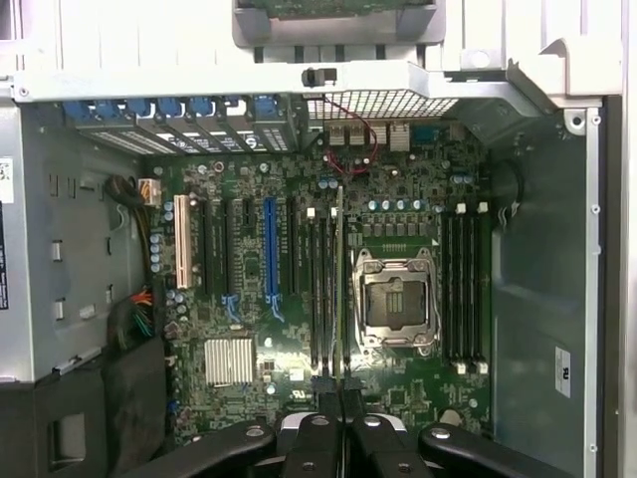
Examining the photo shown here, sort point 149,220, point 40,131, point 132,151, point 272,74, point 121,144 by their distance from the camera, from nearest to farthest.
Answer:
point 272,74 → point 40,131 → point 121,144 → point 132,151 → point 149,220

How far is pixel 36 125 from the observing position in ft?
0.77

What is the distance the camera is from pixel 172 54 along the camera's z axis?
1.257 feet

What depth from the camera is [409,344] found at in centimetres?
36.9

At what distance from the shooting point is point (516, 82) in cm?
22.8

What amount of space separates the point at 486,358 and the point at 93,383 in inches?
12.85

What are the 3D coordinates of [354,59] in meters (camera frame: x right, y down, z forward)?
(0.036, -0.181, 0.384)

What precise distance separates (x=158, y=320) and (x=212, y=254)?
0.08 metres

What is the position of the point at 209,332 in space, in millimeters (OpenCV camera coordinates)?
(-103, 85, 374)

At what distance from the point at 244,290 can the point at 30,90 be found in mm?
222

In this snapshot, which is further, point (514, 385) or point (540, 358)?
point (514, 385)

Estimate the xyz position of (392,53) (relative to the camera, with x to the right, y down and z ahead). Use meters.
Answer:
(0.073, -0.187, 0.382)

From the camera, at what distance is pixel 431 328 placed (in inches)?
14.53

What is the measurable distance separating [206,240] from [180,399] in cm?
15.7

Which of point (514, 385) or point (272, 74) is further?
point (514, 385)

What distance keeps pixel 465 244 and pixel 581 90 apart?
0.568 feet

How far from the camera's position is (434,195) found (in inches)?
14.40

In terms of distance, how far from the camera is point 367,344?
0.37 m

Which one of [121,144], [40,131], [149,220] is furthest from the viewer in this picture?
[149,220]

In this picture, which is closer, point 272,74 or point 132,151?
point 272,74

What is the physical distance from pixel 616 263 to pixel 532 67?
0.394 feet

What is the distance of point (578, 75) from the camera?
21.6 cm

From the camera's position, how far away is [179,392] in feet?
1.24
